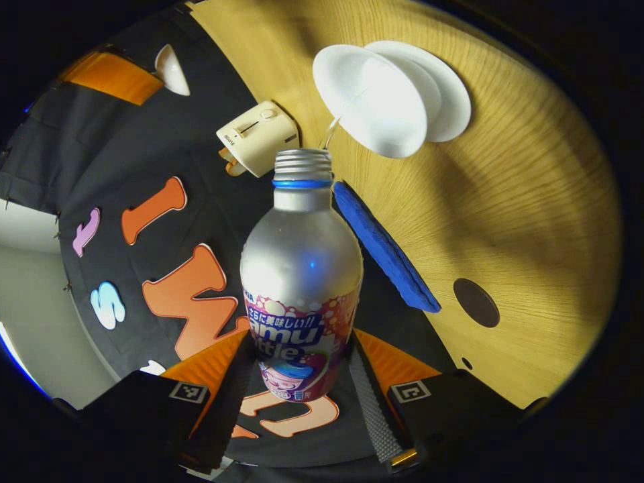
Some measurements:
* **z offset pixel (117,216) from pixel (406,240):** 18 centimeters
* **foreground pick, pixel (450,187) vs the bottle at (300,268):** The bottle at (300,268)
* **3D distance between pixel (469,305) and the bottle at (300,268):** 27 centimeters
* **estimated depth of pixel (310,159):** 8 centimeters
